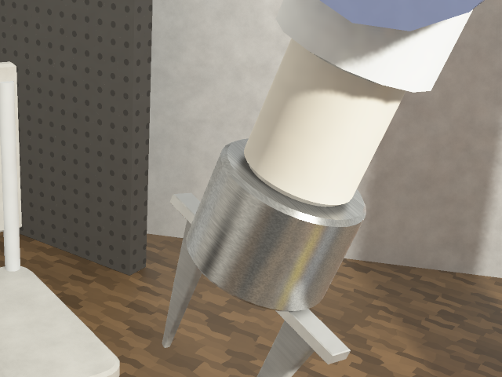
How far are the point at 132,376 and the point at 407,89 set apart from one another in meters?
1.820

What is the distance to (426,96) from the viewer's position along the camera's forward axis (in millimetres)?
2536

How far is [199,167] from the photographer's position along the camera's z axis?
2729 mm

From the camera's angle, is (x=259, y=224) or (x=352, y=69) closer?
(x=352, y=69)

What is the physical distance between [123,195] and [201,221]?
2.109 metres

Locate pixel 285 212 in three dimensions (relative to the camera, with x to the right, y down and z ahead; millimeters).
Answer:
(15, 10, 348)

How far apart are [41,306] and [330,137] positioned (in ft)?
3.844

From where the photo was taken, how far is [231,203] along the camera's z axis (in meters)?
0.358

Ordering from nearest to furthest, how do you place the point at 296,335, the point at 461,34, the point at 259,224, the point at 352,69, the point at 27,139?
1. the point at 352,69
2. the point at 259,224
3. the point at 296,335
4. the point at 461,34
5. the point at 27,139

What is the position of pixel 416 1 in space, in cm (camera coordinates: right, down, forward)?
(5.8, -6.6, 28.7)

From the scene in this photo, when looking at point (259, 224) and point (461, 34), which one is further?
point (461, 34)

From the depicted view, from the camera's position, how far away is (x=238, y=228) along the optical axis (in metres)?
0.358

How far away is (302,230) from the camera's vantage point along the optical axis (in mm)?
351

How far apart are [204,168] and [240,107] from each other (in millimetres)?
247

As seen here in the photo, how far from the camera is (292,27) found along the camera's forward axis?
330 millimetres

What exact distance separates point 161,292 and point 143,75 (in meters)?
0.646

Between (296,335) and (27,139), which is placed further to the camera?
(27,139)

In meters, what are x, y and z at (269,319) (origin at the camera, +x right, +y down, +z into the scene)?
(0.053, 0.375, 2.349)

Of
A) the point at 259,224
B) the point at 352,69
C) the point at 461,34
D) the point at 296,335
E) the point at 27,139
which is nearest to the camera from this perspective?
the point at 352,69

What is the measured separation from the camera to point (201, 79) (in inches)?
103.30

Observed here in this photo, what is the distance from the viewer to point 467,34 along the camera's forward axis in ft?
8.053

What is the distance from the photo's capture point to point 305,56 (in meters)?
0.337

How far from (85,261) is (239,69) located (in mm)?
782
